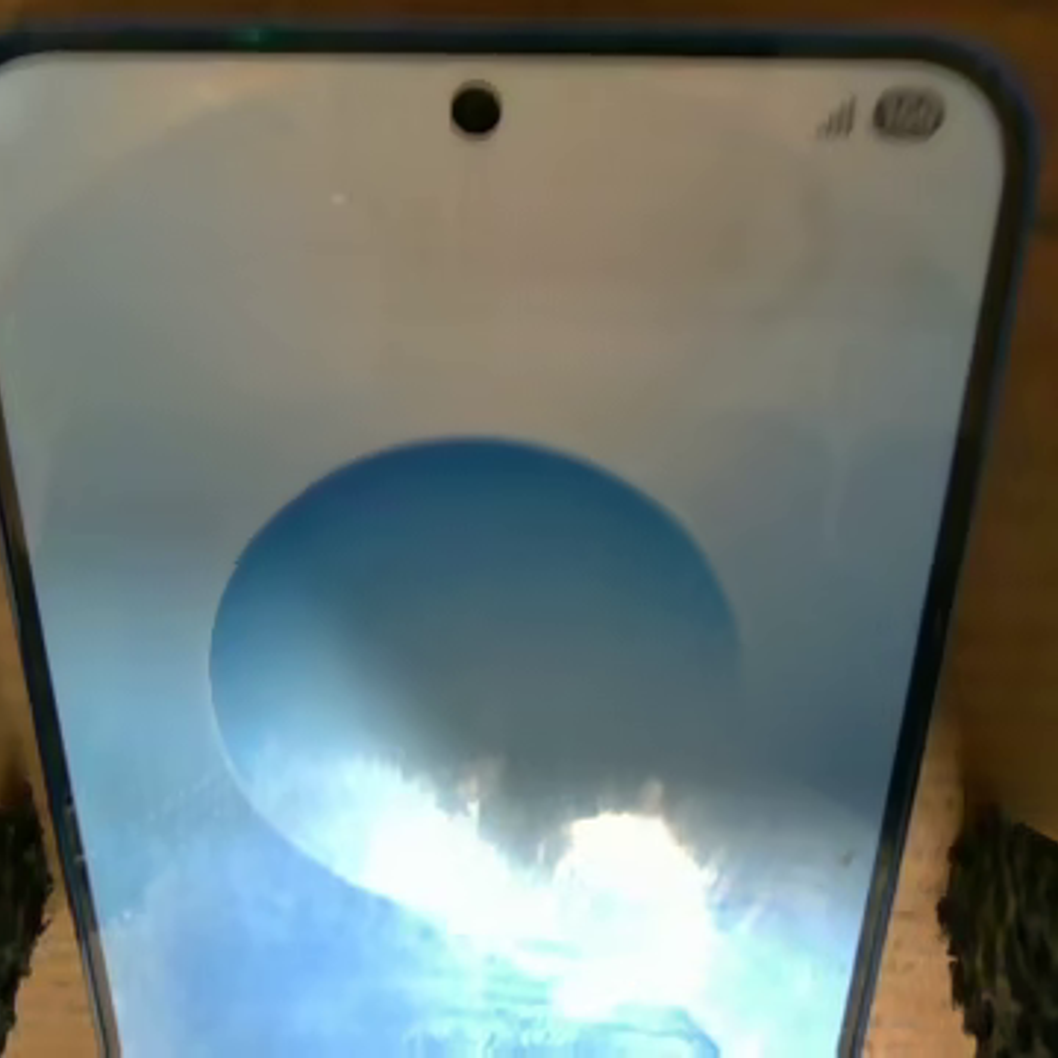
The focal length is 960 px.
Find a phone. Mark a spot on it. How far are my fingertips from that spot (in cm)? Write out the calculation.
Where the fingertips would meet: pixel (491, 868), depth ≈ 9.5 cm
Phone: pixel (483, 318), depth ≈ 7.1 cm
Ahead = object depth - fingertip depth = 7.1 - 9.5 = -2.4 cm
Right of the fingertips ≈ 0.0 cm
Down from the fingertips ≈ -4.9 cm
Distance = √(ahead² + right² + down²) = √((-2.4)² + 0.0² + (-4.9)²) = 5.5 cm
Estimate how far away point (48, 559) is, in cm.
7.8
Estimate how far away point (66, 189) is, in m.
0.068
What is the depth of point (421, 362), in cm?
7.2
